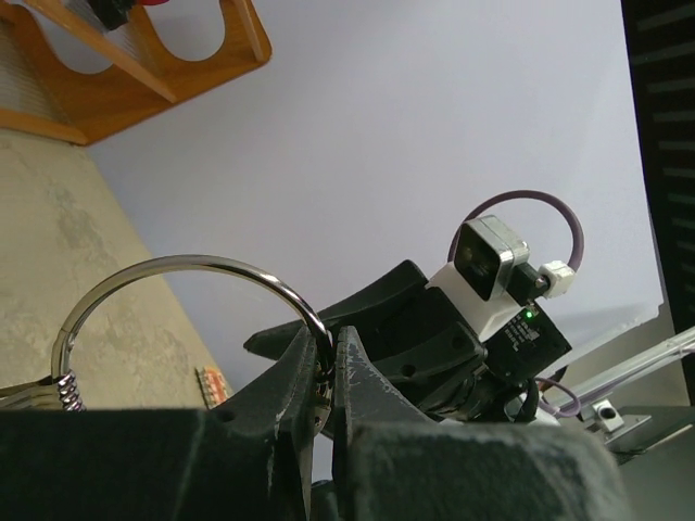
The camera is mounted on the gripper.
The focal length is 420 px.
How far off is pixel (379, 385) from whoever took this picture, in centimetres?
about 9.2cm
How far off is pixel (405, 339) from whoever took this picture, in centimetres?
about 27.7cm
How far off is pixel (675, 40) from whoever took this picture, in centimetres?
about 198.6cm
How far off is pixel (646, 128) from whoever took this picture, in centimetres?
about 232.4cm
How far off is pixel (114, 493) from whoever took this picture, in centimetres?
about 3.0cm
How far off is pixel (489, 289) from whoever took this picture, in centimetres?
about 26.4cm
